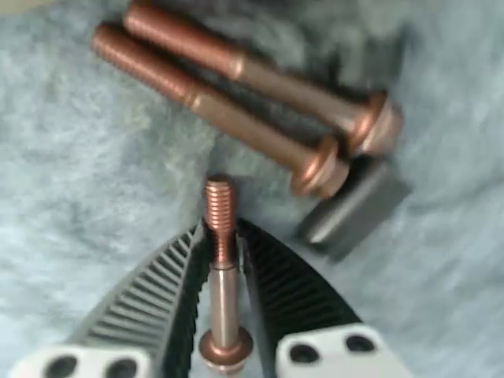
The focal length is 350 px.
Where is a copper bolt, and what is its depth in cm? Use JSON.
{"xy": [319, 173], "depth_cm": 10.4}
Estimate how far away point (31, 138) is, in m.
0.114
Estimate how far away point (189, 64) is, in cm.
10.4
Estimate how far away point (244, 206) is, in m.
0.125
